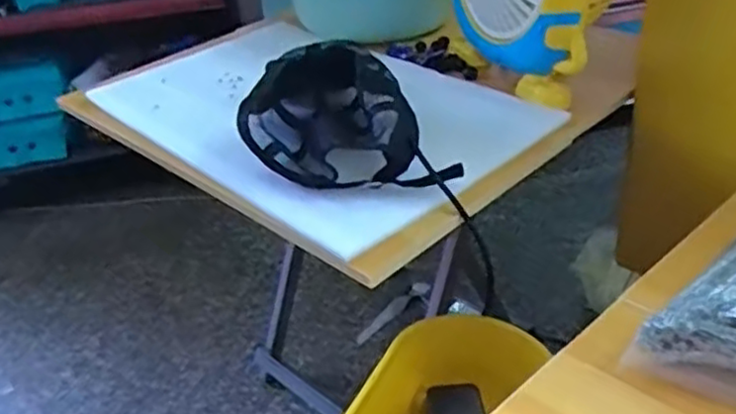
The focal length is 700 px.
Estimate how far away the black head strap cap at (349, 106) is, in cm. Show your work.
Edges: (236, 119), (417, 119)
Real size ≈ 18.1 cm
Size in pixels = 417 - 236 = 181 px
Depth = focal length · real size / size in pixels = 700 · 18.1 / 181 = 70.0 cm
